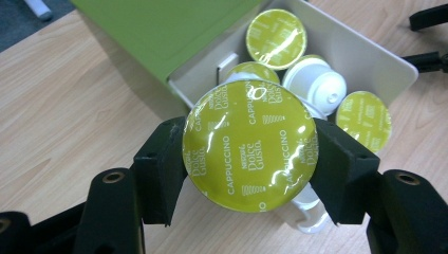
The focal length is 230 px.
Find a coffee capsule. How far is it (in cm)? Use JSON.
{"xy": [250, 144], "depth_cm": 7.7}
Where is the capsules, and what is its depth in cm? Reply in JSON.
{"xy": [277, 39], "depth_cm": 19.8}
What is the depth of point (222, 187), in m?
0.076
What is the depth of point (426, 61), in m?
0.262
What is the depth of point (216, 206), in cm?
23.4
